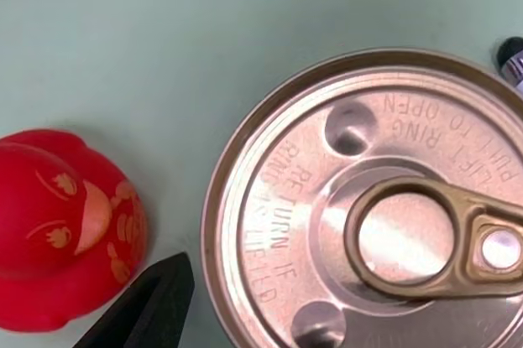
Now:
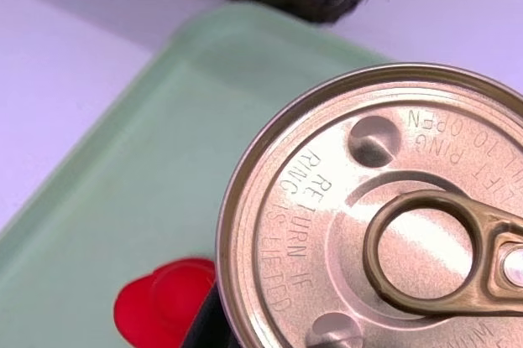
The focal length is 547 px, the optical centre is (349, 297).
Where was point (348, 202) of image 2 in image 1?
moved
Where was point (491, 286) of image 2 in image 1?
moved
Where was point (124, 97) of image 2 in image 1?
out of view
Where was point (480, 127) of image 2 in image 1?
moved
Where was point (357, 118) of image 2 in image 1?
moved
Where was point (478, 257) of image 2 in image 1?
moved
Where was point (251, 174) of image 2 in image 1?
moved
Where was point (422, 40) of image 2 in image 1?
out of view
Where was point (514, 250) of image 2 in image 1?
moved
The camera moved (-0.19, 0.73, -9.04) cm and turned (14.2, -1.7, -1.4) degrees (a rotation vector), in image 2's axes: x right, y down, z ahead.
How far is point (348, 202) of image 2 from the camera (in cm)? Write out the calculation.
Match in image 1: it moved, so can't triangulate
Depth by eye ≈ 9.8 cm
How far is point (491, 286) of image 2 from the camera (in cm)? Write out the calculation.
Match in image 1: it moved, so can't triangulate
Depth by eye ≈ 9.2 cm
